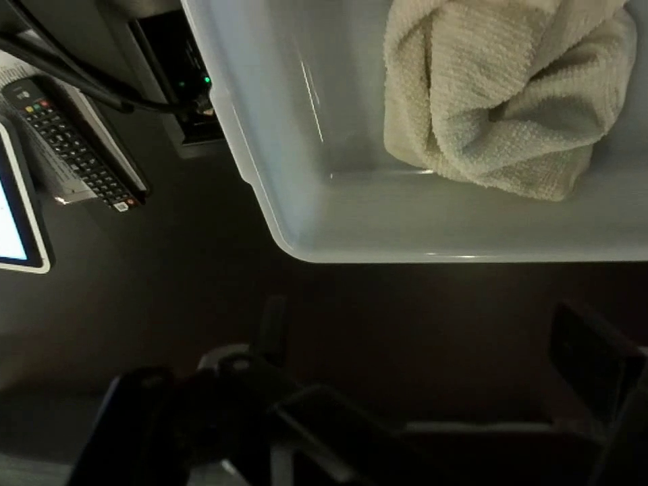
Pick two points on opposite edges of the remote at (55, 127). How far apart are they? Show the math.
Physical size ≈ 17.7 cm
Edges: (17, 80), (124, 211)
Size in the image = sqrt((124 - 17)^2 + (211 - 80)^2) = 169 px
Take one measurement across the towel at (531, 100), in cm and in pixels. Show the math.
Physical size ≈ 18.4 cm
Edges: (385, 100), (624, 100)
Size in the image = 624 - 385 = 239 px
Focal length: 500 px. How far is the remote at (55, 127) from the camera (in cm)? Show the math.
Depth = focal length * physical size / size in the image = 500 * 17.7 / 169 = 52.4 cm
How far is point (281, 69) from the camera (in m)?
0.41
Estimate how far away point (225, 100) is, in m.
0.35
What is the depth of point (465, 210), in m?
0.45
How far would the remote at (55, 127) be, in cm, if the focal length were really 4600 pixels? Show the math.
Depth = focal length * physical size / size in the image = 4600 * 17.7 / 169 = 481.8 cm
